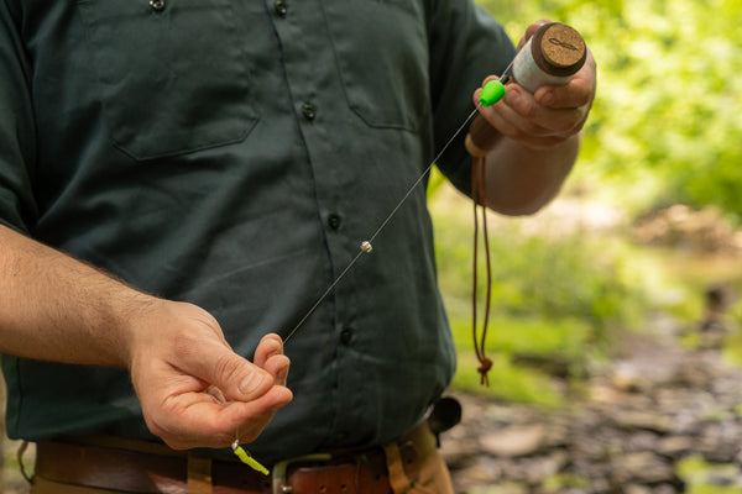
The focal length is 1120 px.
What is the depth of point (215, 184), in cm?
80.7
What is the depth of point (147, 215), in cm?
80.1
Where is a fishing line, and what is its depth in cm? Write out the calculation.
Position in the image: (370, 242)
Opposite edges: (286, 341), (511, 62)
Apparent size = √((511 − 286)² + (341 − 62)²) = 358 px
Real size ≈ 25.3 cm
Depth = focal length × real size / apparent size = 1120 × 25.3 / 358 = 79.2 cm
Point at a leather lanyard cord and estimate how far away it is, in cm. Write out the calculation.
Position in the image: (481, 201)
Opposite edges: (479, 157), (484, 384)
Apparent size = √((484 − 479)² + (384 − 157)²) = 227 px
Real size ≈ 19.4 cm
Depth = focal length × real size / apparent size = 1120 × 19.4 / 227 = 95.7 cm
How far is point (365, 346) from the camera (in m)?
0.834
